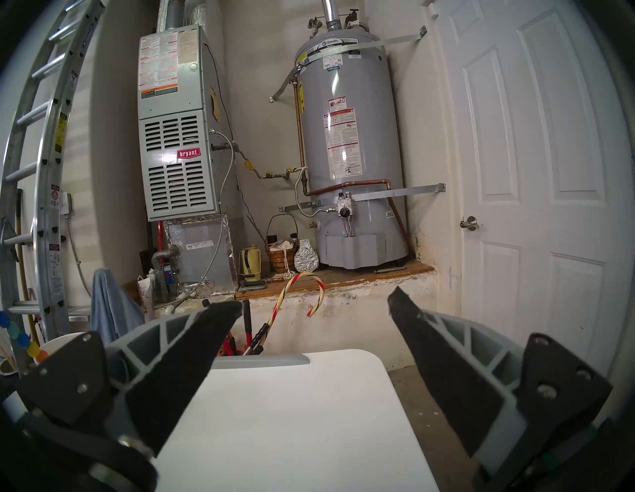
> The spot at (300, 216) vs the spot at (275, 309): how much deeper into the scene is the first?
about 32.8 in
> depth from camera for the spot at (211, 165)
about 45.1 in
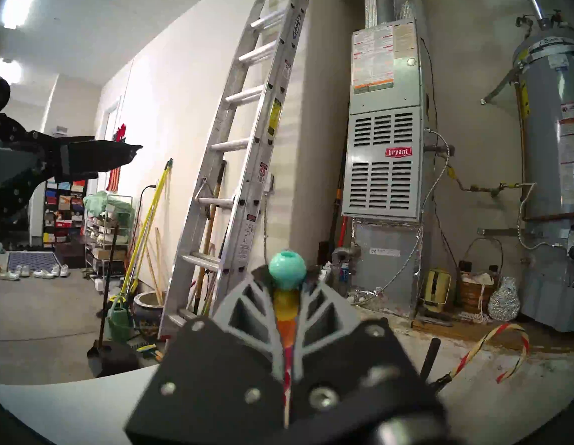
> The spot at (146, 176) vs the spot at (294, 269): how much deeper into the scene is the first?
about 88.1 in
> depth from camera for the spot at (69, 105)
about 132.7 in
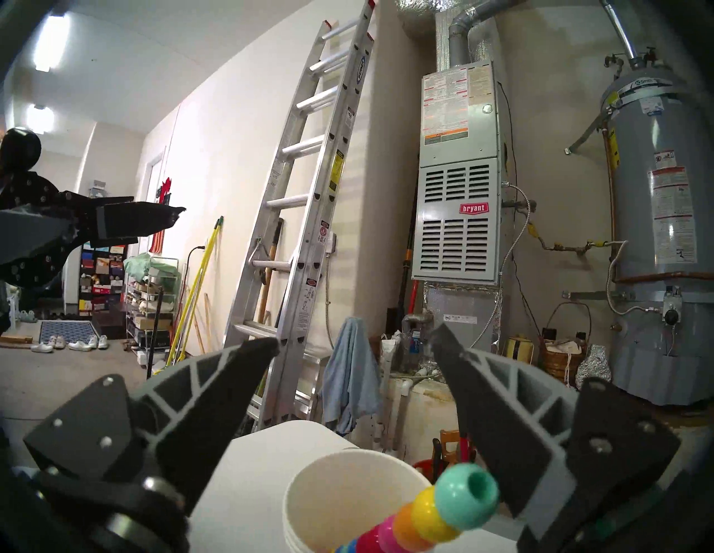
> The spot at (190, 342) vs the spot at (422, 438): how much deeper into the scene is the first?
about 46.7 in
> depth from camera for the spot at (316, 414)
about 47.4 in
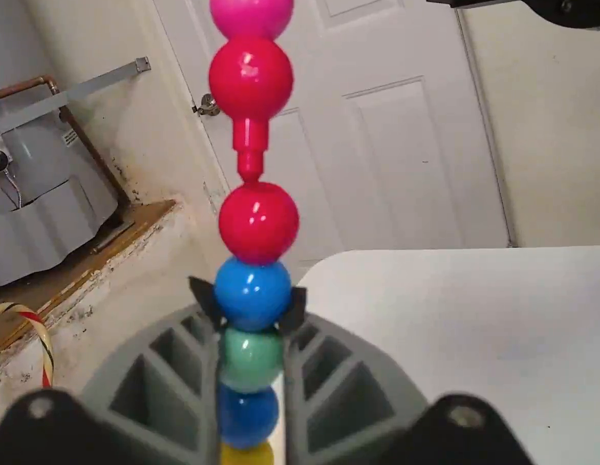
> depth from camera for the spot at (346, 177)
about 56.4 in
